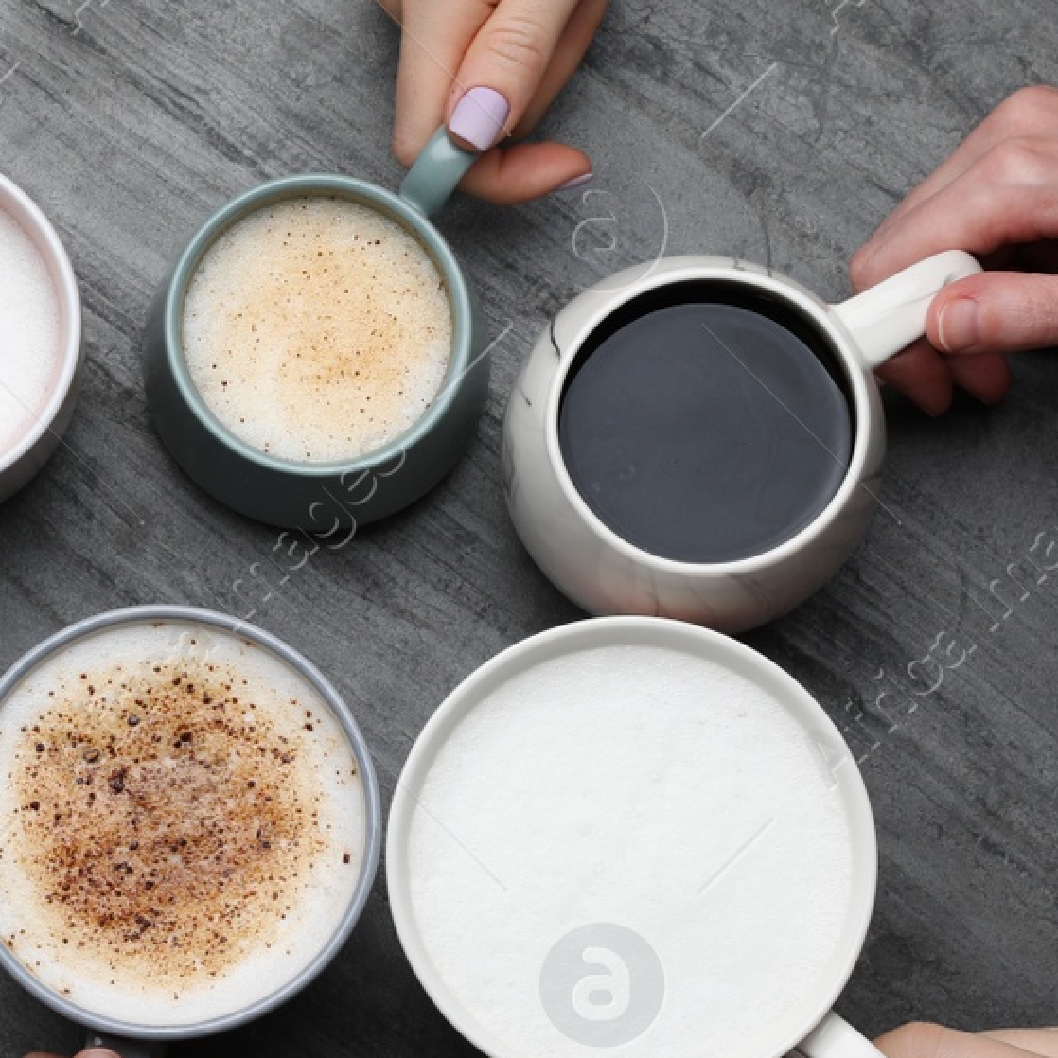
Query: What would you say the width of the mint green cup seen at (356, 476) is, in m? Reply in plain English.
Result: About 0.078m.
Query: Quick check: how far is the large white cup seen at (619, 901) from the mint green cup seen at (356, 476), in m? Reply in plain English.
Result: It comes to 0.111m.
